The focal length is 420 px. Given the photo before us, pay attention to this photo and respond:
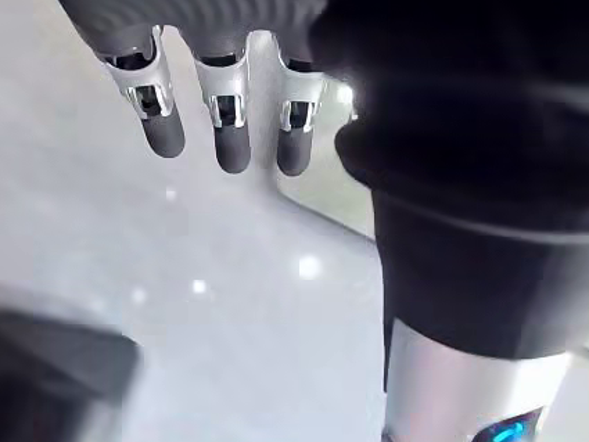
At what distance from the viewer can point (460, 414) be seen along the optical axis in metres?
0.066

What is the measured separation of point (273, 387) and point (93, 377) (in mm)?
58

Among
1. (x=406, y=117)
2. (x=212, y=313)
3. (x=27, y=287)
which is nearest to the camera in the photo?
(x=406, y=117)

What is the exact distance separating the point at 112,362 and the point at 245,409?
47 mm

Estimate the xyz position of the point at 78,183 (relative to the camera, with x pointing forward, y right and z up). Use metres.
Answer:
(0.122, -0.062, 0.011)

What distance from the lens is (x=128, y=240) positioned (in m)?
0.127

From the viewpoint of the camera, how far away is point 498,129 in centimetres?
4.8

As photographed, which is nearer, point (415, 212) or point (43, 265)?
point (415, 212)

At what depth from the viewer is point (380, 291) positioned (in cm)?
17.6

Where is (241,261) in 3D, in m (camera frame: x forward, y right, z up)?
(0.144, -0.018, -0.014)

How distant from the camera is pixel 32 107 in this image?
0.390 ft

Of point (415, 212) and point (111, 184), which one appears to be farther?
point (111, 184)

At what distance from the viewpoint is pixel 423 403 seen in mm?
69

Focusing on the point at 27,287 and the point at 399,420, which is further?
the point at 27,287

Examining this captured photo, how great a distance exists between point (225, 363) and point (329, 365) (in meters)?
0.042

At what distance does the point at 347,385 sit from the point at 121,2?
144mm

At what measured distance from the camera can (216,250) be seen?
5.52 inches

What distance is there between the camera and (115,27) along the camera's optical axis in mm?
75

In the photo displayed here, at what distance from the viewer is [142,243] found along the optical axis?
5.07 inches

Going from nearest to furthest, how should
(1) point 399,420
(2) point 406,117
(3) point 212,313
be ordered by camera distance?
(2) point 406,117, (1) point 399,420, (3) point 212,313

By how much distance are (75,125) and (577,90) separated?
0.125m

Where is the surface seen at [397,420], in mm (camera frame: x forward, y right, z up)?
(76, 19, -37)

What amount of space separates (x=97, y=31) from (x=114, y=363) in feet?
0.294
